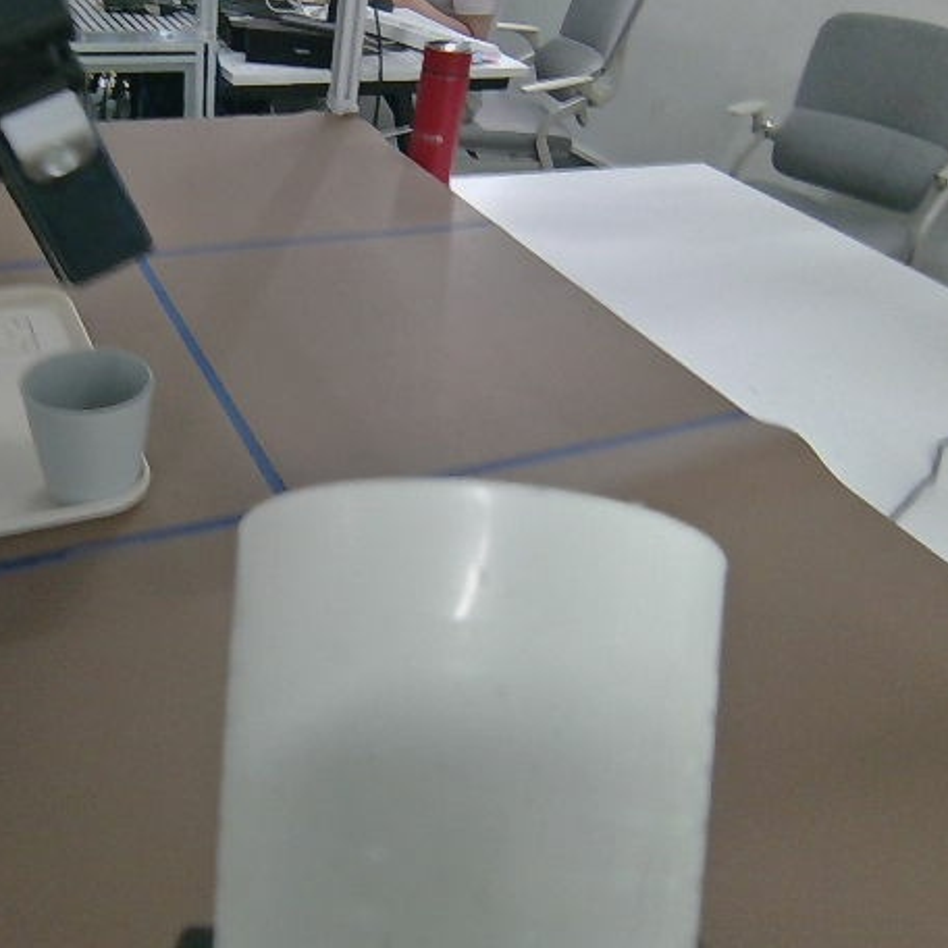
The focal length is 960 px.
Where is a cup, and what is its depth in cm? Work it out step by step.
Pixel: (88, 396)
Endpoints: (81, 349), (107, 496)
Apparent size = √((107 − 81)² + (496 − 349)²) = 149 px
Actual size ≈ 9.4 cm
Distance from the camera = focal length × actual size ÷ apparent size = 960 × 9.4 ÷ 149 = 60.6 cm
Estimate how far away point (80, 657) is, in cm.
50.9
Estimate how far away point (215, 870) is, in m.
0.42
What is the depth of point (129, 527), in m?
0.60
